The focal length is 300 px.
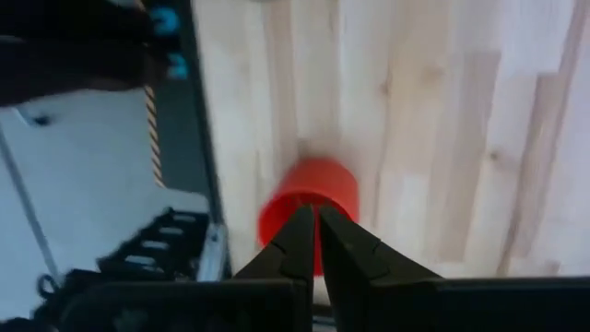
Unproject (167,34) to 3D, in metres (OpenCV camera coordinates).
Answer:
(-0.460, -0.476, 1.083)

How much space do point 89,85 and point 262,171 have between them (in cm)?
77.8

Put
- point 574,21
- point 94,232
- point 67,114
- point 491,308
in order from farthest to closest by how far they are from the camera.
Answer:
point 94,232 → point 67,114 → point 574,21 → point 491,308

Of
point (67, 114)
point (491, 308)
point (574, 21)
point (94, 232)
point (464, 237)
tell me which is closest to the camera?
point (491, 308)

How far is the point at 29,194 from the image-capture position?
63.04 inches

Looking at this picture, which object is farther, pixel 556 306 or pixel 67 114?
pixel 67 114

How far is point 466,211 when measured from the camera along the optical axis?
30.1 centimetres

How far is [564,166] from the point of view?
26.6cm

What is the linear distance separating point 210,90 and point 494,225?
0.322 metres

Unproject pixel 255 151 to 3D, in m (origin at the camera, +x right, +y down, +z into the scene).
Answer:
(-0.042, -0.015, 0.330)

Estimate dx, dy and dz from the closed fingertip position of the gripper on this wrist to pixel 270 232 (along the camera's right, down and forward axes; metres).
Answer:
(-0.032, 0.042, 0.163)

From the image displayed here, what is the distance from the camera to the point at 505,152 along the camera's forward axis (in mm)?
273

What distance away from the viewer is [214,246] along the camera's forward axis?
1.212 feet

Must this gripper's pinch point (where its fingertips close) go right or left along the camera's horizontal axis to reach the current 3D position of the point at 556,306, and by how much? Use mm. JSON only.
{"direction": "right", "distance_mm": 22}

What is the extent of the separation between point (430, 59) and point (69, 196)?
6.012 feet

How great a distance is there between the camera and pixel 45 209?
161.5 cm

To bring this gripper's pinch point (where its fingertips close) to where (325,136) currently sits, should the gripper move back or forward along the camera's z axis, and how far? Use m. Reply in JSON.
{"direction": "forward", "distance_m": 0.197}

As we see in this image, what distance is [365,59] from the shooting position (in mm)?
272

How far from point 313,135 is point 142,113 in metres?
1.195

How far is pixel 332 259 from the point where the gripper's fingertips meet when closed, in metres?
0.025

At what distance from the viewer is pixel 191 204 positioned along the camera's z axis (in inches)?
54.64

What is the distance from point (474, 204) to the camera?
0.972ft

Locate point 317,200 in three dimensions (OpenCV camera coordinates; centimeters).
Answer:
(2.6, 3.8, 32.7)

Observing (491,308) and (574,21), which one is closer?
(491,308)

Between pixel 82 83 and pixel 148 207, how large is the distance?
781 mm

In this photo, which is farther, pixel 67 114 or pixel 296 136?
pixel 67 114

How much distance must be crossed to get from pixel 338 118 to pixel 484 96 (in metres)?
0.129
